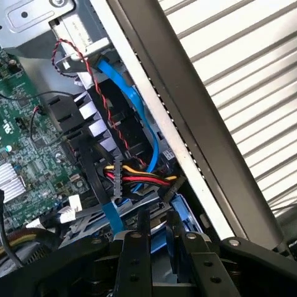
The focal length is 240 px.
The spot at (292, 172) is more remote from the camera than the disk at (160, 240) by 162mm.
Looking through the camera, the spot at (285, 199) is about 381mm away.
The spot at (163, 203) has a depth from the camera of 198mm.
The disk at (160, 240) and the spot at (164, 117) are 115mm apart.
